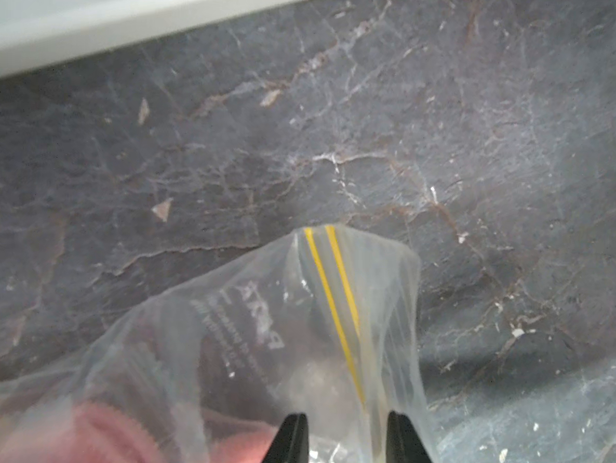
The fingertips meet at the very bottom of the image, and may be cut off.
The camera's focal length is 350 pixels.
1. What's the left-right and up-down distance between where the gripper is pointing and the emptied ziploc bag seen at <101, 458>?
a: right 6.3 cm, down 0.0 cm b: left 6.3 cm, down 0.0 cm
b: left 6.3 cm, down 0.0 cm
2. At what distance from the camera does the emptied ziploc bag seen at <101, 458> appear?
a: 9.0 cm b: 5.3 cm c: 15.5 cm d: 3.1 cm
a: 9.0 cm
